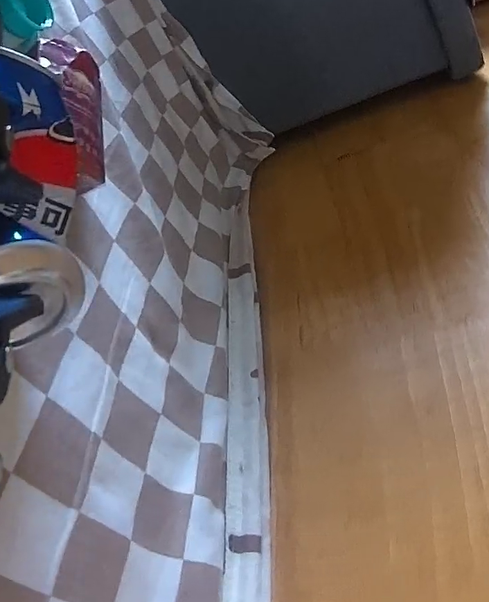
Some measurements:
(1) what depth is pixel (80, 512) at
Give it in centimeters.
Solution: 19.7
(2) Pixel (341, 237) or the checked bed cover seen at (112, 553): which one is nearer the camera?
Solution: checked bed cover seen at (112, 553)
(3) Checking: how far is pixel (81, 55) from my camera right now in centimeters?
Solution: 26.0
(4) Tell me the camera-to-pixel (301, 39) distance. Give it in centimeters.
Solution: 51.8
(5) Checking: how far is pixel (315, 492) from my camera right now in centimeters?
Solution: 30.2
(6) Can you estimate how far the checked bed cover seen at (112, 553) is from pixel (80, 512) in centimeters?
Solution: 2.7
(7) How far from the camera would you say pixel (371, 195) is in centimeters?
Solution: 47.7
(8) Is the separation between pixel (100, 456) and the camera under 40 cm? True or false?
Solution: true
